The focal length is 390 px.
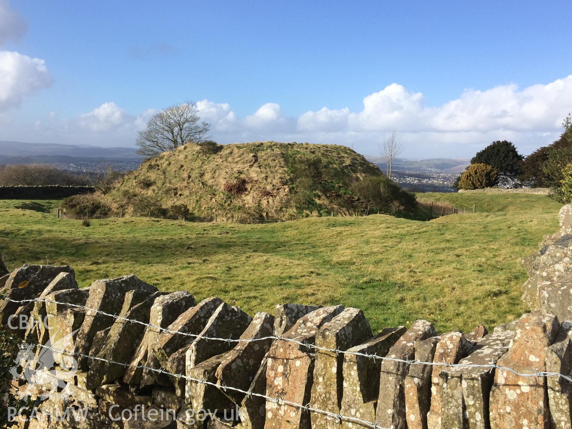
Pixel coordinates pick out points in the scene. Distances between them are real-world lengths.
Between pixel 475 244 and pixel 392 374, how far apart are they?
17422 mm

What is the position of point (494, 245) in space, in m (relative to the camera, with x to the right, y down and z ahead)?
(9.34, 1.38, 17.58)

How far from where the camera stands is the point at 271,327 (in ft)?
11.7

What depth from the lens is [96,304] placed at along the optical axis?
171 inches

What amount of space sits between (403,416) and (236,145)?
4965 centimetres

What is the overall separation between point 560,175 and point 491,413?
1459 inches

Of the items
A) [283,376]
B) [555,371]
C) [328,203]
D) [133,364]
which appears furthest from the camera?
[328,203]

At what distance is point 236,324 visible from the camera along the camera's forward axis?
3.78 metres

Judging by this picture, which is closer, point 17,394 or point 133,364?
point 133,364

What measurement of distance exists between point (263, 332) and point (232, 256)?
15.9 metres

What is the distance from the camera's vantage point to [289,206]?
3944 centimetres

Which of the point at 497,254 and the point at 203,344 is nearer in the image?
the point at 203,344

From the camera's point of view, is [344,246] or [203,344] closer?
[203,344]

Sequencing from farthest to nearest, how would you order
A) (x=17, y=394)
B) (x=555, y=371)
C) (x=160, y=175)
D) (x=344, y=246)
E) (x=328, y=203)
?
(x=160, y=175) > (x=328, y=203) > (x=344, y=246) > (x=17, y=394) > (x=555, y=371)

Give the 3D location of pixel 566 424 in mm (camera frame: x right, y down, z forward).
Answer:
(1635, 1222, 2291)

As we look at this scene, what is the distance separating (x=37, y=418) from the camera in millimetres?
4453

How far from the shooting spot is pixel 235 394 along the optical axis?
10.6ft

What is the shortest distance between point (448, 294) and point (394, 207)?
92.1 ft

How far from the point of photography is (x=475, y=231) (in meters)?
21.5

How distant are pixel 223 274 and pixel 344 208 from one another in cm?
2593

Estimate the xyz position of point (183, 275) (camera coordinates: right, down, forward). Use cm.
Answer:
(-387, 231, 1492)

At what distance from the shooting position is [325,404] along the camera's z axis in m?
2.96

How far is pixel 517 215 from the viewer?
28.7 m
